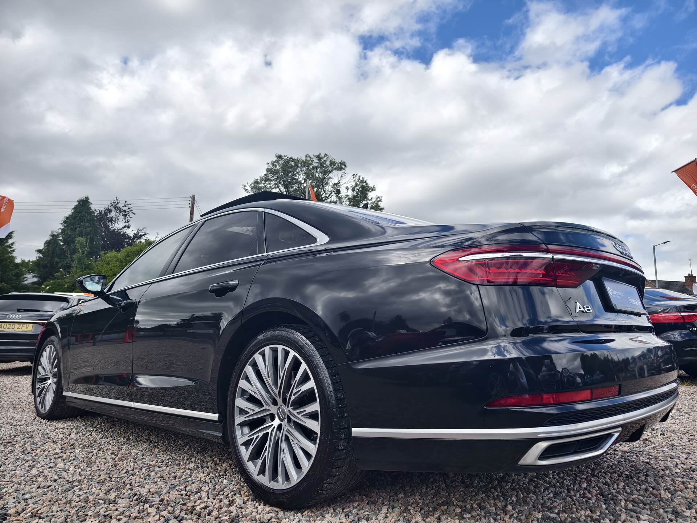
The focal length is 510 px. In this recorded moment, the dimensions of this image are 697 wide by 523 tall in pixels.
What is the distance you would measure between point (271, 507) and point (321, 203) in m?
1.52

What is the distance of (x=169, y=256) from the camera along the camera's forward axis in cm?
357

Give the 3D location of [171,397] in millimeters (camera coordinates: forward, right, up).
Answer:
(2930, -1007, -777)

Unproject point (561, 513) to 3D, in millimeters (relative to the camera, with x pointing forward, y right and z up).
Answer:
(2170, 899, -1064)

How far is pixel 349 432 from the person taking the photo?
6.78 ft

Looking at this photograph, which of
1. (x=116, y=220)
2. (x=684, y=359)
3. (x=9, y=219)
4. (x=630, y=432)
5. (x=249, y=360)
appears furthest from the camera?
(x=116, y=220)

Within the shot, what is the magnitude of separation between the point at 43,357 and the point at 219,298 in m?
2.95

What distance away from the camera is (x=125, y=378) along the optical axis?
3357 millimetres

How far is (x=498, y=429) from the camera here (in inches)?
69.3

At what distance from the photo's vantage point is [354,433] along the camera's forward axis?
202cm

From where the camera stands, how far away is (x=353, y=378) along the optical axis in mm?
2027

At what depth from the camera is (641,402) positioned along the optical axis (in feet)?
6.68

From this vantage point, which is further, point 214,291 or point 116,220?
point 116,220

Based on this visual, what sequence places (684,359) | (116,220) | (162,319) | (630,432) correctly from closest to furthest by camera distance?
(630,432) → (162,319) → (684,359) → (116,220)

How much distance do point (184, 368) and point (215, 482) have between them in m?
0.62

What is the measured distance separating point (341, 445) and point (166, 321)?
1.48 meters

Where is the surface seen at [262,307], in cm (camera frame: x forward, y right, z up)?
(244, -41, -22)

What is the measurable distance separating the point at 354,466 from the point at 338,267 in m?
0.83

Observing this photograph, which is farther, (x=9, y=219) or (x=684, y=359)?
(x=9, y=219)

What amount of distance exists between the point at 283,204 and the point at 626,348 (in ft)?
6.06

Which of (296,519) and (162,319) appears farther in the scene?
(162,319)

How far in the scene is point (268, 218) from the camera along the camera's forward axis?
2.92 metres

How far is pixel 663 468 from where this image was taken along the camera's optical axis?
2.83m
